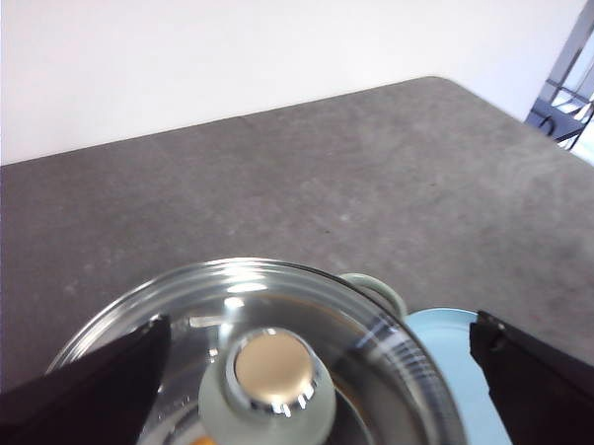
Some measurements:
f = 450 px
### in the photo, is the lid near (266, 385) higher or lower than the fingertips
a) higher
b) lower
b

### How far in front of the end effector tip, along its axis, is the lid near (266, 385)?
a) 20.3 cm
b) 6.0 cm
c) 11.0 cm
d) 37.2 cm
b

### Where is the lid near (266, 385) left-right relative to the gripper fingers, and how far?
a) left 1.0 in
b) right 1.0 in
a

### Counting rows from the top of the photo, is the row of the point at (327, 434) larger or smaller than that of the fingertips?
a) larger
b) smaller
a

